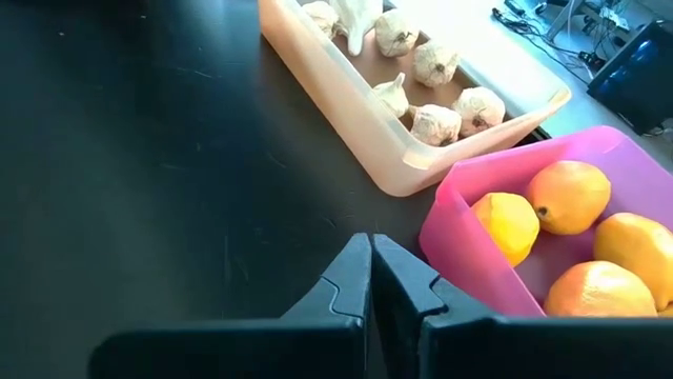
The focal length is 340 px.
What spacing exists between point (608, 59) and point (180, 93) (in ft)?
11.196

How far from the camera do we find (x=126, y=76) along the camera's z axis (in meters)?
0.268

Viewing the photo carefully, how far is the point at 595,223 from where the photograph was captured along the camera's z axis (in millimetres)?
283

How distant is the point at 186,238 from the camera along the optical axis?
0.674 feet

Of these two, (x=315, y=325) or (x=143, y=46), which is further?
(x=143, y=46)

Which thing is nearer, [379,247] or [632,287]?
[379,247]

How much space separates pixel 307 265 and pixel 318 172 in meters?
0.076

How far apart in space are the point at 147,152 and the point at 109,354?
232 millimetres

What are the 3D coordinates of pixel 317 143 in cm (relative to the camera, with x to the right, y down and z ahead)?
(-2.0, -3.8, 27.5)

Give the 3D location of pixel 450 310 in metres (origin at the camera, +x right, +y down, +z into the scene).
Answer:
(0.019, 0.021, 0.060)

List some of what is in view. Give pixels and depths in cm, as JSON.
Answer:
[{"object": "pink basket", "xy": [462, 237], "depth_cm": 19.1}]

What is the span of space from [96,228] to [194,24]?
224 millimetres

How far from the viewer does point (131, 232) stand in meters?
0.200

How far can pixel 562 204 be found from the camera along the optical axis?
249 millimetres

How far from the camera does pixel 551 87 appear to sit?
0.985ft

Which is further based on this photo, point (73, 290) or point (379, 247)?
point (73, 290)

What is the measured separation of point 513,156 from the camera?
224 millimetres

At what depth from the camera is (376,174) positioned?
0.256 metres
